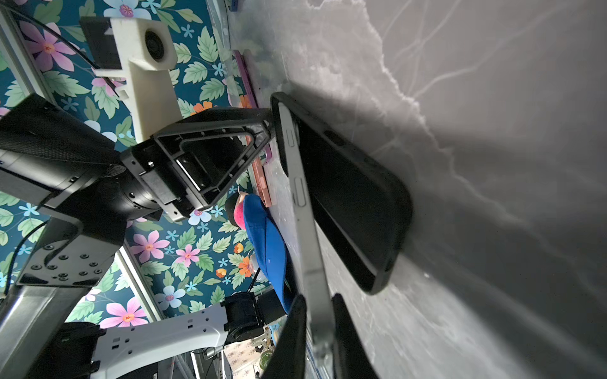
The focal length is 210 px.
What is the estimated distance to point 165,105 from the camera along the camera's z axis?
18.6 centimetres

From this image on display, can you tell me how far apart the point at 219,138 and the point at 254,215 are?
27.5cm

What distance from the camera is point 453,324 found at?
8.1 centimetres

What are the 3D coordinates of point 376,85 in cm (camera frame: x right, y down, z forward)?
(2.4, -3.6, 8.4)

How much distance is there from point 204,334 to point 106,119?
544 mm

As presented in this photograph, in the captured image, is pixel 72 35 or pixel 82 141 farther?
pixel 72 35

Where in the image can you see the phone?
(305,210)

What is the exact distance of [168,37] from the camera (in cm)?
16.6

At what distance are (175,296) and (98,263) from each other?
654 millimetres

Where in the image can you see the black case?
(355,203)

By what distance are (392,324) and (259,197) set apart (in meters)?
0.388

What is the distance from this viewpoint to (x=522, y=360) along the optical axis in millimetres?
61

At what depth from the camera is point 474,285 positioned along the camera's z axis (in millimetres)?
69

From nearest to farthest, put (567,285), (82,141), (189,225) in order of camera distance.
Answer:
1. (567,285)
2. (82,141)
3. (189,225)

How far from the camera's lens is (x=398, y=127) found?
8.0 cm

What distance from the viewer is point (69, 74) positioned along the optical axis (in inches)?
19.23

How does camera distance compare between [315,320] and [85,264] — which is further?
[85,264]

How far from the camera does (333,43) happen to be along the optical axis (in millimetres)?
102

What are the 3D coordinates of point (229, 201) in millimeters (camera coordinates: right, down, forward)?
(-266, 52, 651)
